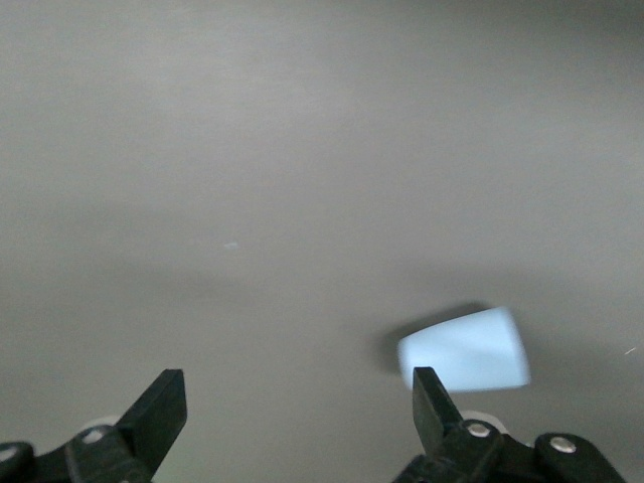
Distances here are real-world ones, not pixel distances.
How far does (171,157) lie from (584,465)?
0.44 metres

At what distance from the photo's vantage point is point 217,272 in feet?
1.49

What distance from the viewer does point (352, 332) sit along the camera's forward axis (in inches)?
17.59

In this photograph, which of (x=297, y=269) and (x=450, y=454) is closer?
(x=450, y=454)

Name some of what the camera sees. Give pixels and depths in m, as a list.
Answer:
- worktop (302,151): 0.413 m

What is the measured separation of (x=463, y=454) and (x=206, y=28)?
440 mm

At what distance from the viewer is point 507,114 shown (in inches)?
14.96

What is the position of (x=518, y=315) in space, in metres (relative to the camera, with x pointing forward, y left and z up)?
(0.417, -0.208, -0.075)

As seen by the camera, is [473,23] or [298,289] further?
[298,289]

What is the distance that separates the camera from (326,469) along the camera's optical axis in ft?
1.60

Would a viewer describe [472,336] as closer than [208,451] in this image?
Yes

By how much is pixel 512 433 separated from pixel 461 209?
0.27m

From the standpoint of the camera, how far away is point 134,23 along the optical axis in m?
0.41

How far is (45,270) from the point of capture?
48.2 cm

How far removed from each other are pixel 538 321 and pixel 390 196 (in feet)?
0.68

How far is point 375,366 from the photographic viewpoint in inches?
17.76

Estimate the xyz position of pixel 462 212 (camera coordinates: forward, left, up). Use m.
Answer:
(0.404, -0.142, 0.034)

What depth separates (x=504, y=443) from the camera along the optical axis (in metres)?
0.10
